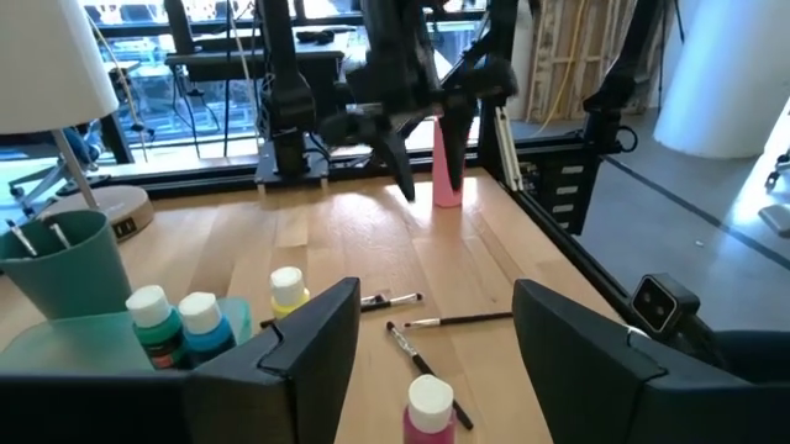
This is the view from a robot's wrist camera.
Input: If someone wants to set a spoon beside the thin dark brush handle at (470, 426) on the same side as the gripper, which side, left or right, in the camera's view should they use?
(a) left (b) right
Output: (a)
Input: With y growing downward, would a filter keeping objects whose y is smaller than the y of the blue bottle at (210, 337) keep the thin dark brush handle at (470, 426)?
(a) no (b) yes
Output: (a)
